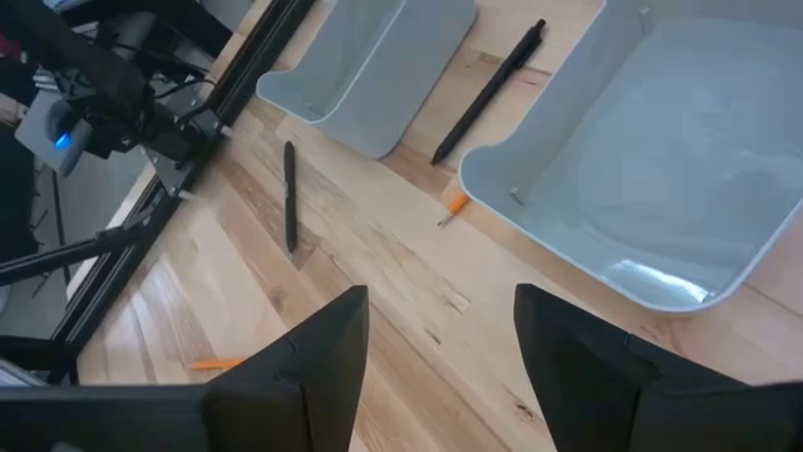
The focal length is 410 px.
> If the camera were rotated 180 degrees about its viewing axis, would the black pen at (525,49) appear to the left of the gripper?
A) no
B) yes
B
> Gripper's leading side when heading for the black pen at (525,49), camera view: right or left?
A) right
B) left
A
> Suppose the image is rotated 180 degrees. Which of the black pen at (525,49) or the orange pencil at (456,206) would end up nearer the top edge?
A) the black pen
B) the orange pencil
B
